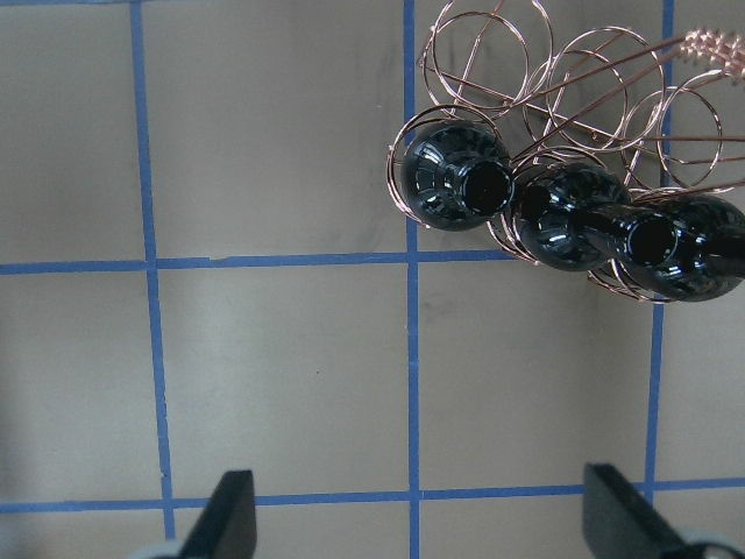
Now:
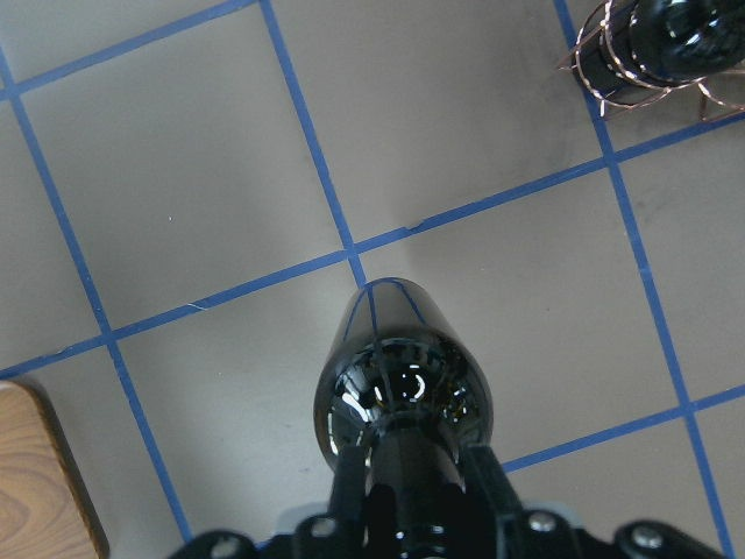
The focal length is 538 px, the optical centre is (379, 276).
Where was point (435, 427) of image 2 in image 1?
moved
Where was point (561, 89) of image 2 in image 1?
[387, 180]
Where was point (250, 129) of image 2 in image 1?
[86, 120]
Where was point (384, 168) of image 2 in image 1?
[204, 198]
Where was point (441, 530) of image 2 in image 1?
moved
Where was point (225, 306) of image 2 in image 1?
[15, 278]
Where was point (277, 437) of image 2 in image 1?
[33, 413]
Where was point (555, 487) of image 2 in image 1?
[279, 531]
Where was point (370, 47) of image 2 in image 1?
[223, 81]
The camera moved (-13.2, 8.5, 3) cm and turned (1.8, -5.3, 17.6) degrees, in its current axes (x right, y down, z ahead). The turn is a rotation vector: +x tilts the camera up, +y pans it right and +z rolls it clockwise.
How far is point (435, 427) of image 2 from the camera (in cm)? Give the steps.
Same point in image 1: it moved, so can't triangulate
Estimated depth ≈ 16.8 cm
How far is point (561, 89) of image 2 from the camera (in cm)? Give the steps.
Same point in image 1: (387, 180)
Lens distortion: small
Without the rotation = (387, 180) rotated by (-1.8, 5.3, -17.6) degrees = (409, 191)
Disparity in x = 409 − 561 = -152 px
Pixels from centre = 409 − 379 = 30 px
Depth = (focal length × move right − pixels from centre × move ahead) / disparity = (538 × (-13.2) − 30 × 3) / (-152) = (-7101.6 − 90) / (-152) = -7191.6 / (-152) = 47.3 cm
